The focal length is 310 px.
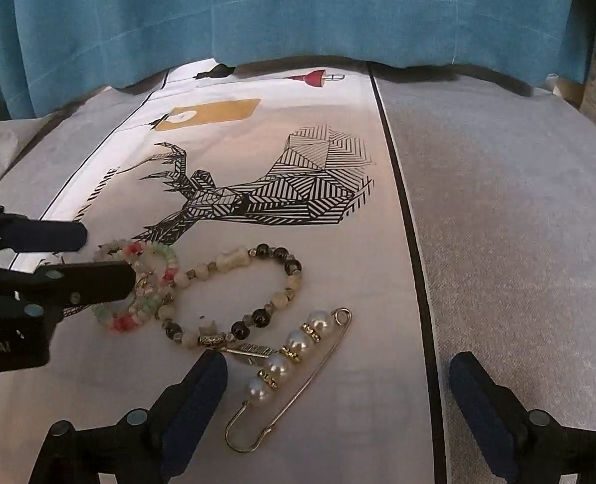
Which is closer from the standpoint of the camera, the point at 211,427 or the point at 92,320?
the point at 211,427

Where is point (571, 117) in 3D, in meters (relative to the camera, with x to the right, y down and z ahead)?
(0.383, -0.196, 0.283)

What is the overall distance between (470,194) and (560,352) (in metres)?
0.116

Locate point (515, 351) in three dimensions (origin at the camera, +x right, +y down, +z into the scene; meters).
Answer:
(0.096, 0.048, 0.106)

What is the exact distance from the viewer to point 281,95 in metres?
0.316

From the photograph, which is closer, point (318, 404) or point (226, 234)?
point (318, 404)

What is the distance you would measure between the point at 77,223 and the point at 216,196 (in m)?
0.095

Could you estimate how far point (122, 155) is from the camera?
0.267 m

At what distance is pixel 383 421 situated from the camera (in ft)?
0.319

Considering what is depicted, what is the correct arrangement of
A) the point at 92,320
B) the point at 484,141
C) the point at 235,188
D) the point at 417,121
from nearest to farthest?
1. the point at 92,320
2. the point at 235,188
3. the point at 484,141
4. the point at 417,121

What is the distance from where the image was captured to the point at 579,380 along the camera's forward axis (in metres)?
0.087

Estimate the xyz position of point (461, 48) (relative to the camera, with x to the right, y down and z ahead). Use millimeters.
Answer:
(189, -245, 283)

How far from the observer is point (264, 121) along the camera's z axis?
269mm

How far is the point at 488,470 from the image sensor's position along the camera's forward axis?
0.075 metres

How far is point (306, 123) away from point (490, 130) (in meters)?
0.178

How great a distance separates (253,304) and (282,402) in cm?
4.8

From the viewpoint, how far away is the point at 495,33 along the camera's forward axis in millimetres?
271

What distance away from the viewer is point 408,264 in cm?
14.5

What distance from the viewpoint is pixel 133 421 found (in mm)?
65

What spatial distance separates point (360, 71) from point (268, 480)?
43.2 centimetres

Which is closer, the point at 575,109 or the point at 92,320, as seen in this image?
the point at 92,320

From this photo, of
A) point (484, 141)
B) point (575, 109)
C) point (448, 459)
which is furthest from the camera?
point (575, 109)

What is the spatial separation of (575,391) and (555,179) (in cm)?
18.3
